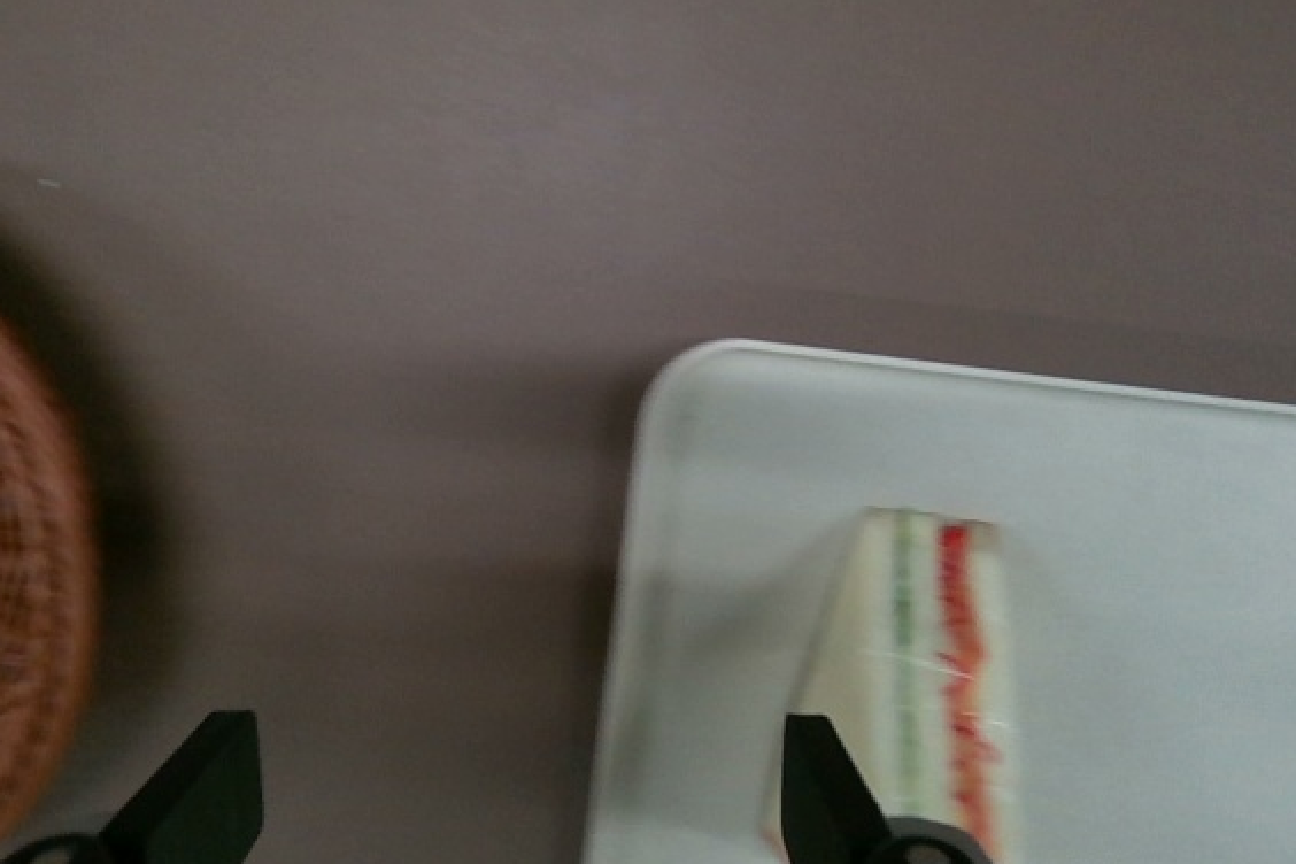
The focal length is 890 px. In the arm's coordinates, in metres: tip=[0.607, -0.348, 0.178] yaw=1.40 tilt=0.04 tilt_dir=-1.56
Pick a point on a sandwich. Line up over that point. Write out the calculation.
Sandwich: at (920, 667)
Spot straight below the gripper: (576, 496)
Error right in the picture ≈ 0.118 m
Error up in the picture ≈ -0.049 m
Picture right, in the arm's axes = (cos(yaw), sin(yaw)) = (cos(1.40), sin(1.40)) = (0.170, 0.985)
Picture up, in the arm's axes = (-sin(yaw), cos(yaw)) = (-0.985, 0.170)
Move = error right × picture right + error up × picture up = 0.118 × (0.170, 0.985) + (-0.049) × (-0.985, 0.170) = (0.068, 0.108) m
Goal = tip + move = (0.607, -0.348) + (0.068, 0.108) = (0.675, -0.240) m
Distance to move = √(0.068² + 0.108²) = 0.128 m
Lined up already (within 0.02 m)? 0.128 ≥ 0.02, so no
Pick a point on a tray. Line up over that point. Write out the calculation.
Tray: at (1161, 518)
Spot straight below the gripper: (576, 496)
Error right in the picture ≈ 0.218 m
Error up in the picture ≈ -0.007 m
Picture right, in the arm's axes = (cos(yaw), sin(yaw)) = (cos(1.40), sin(1.40)) = (0.170, 0.985)
Picture up, in the arm's axes = (-sin(yaw), cos(yaw)) = (-0.985, 0.170)
Move = error right × picture right + error up × picture up = 0.218 × (0.170, 0.985) + (-0.007) × (-0.985, 0.170) = (0.044, 0.214) m
Goal = tip + move = (0.607, -0.348) + (0.044, 0.214) = (0.651, -0.134) m
Distance to move = √(0.044² + 0.214²) = 0.218 m
Lined up already (within 0.02 m)? 0.218 ≥ 0.02, so no
